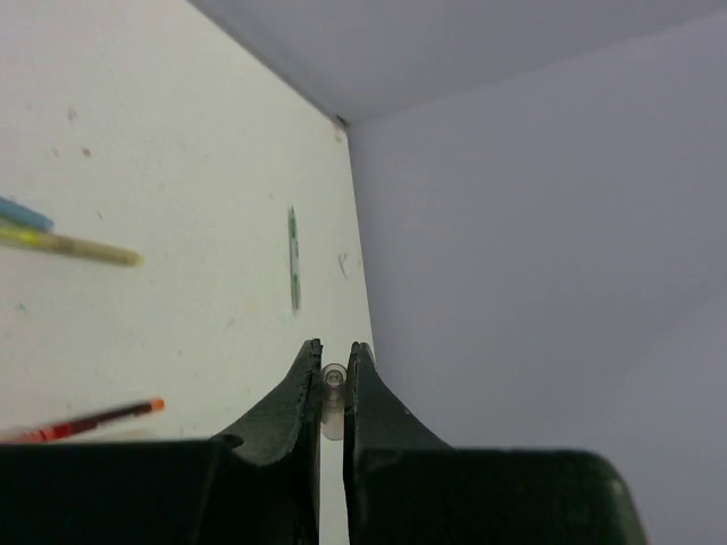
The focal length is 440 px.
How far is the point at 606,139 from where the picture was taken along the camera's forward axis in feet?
2.35

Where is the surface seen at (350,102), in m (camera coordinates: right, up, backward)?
(-0.036, 0.308, -0.785)

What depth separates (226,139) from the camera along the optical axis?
487mm

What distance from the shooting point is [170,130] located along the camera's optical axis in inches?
16.10

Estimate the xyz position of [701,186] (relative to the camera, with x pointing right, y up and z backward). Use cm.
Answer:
(50.1, 13.5, -66.3)

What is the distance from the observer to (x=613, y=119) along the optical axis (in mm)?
713

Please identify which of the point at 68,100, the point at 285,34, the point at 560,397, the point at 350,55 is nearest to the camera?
the point at 68,100

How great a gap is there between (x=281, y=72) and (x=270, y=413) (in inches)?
25.38

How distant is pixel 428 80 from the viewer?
2.436 feet

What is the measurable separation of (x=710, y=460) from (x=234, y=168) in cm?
77.3

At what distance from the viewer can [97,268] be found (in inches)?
12.57

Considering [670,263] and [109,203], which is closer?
[109,203]

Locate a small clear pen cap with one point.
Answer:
(333, 392)

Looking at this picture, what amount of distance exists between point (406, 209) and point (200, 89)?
1.501 feet

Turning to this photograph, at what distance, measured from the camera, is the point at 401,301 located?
2.726 ft

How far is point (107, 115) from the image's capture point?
34.8 centimetres

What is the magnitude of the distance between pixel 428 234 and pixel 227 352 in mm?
481

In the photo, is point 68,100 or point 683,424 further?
point 683,424
